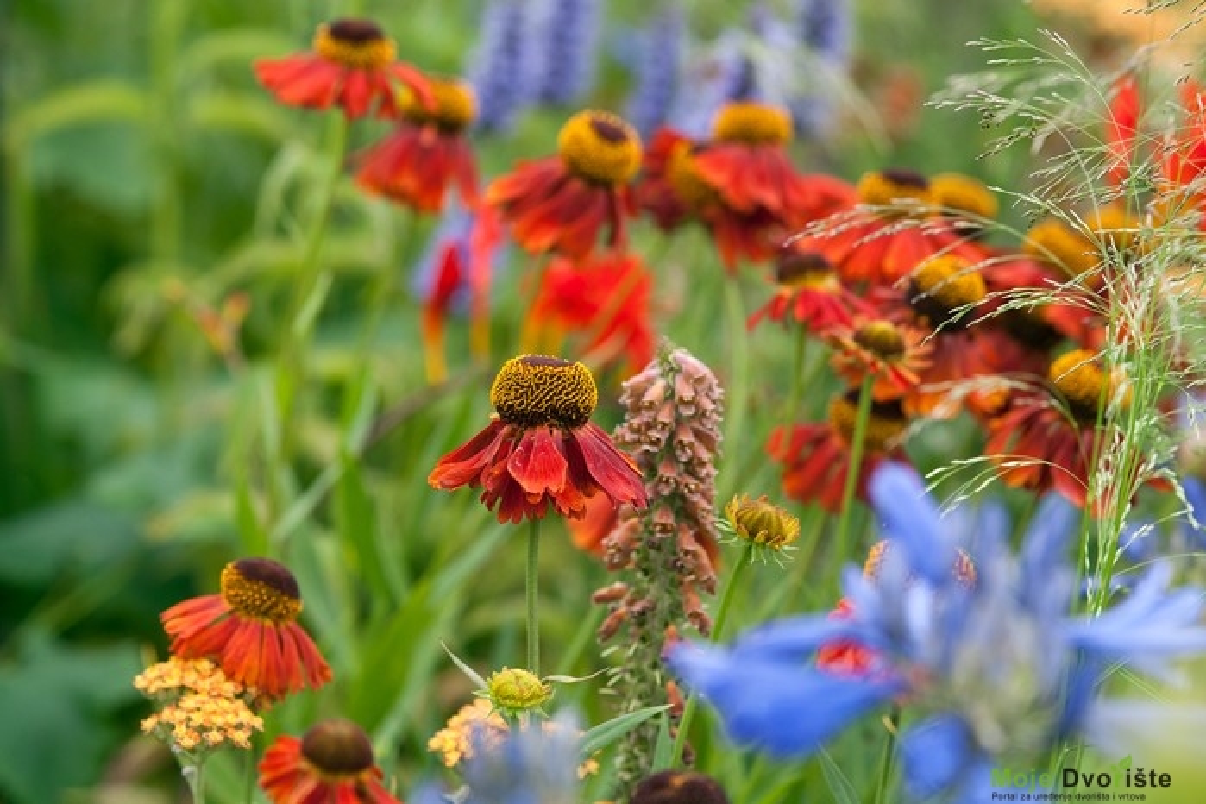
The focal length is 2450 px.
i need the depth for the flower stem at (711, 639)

505 mm.

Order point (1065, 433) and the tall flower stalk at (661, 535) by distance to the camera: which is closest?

The tall flower stalk at (661, 535).

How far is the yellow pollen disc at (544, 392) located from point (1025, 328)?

208 mm.

